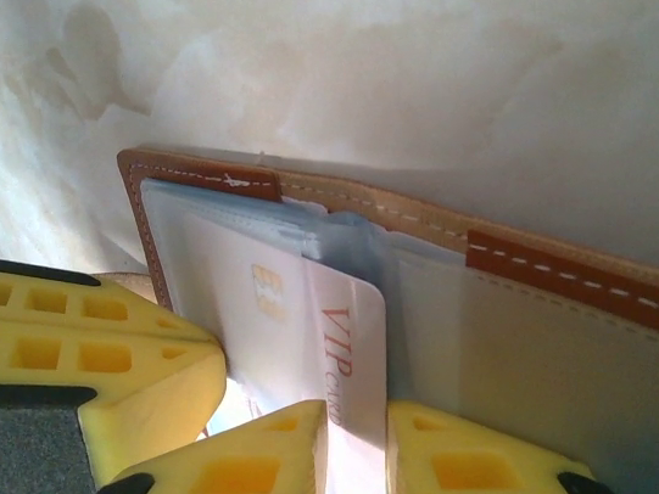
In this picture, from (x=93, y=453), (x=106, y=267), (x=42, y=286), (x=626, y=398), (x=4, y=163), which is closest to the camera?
(x=626, y=398)

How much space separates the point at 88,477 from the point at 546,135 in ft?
0.314

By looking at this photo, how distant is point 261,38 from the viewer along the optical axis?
0.281ft

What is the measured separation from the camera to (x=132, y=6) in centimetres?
10.4

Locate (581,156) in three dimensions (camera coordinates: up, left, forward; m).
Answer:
(0.012, -0.033, 0.060)

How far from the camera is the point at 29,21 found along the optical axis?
135mm

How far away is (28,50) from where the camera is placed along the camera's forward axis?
14.3 centimetres

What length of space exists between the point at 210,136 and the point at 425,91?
5.5 cm

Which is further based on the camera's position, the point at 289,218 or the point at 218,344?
the point at 218,344

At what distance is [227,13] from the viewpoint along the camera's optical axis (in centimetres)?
8.8

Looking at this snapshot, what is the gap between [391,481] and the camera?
0.080 meters

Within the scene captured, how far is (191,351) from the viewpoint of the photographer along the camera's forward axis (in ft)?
0.362

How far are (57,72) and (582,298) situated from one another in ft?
0.475

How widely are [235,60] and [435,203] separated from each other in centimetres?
4.8

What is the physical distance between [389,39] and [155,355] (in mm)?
78

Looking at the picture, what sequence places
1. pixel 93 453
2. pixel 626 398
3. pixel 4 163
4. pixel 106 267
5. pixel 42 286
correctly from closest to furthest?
pixel 626 398 → pixel 93 453 → pixel 42 286 → pixel 106 267 → pixel 4 163

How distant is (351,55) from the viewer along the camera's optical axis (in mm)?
76

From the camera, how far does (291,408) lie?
85 millimetres

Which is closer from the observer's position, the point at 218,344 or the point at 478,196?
the point at 478,196

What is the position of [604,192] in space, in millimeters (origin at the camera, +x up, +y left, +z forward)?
(7, -36, 60)

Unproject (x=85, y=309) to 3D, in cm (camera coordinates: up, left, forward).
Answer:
(-1.5, 5.7, 11.4)

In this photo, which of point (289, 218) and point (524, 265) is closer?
point (524, 265)

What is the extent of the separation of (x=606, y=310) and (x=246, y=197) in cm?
7.0
